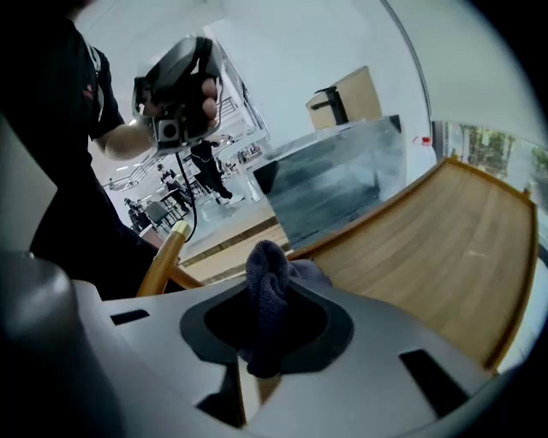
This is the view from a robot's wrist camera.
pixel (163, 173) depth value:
296.8 cm
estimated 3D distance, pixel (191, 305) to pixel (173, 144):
20.2 cm
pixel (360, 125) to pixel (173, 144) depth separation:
12.3 cm
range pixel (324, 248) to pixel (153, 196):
485.4 cm
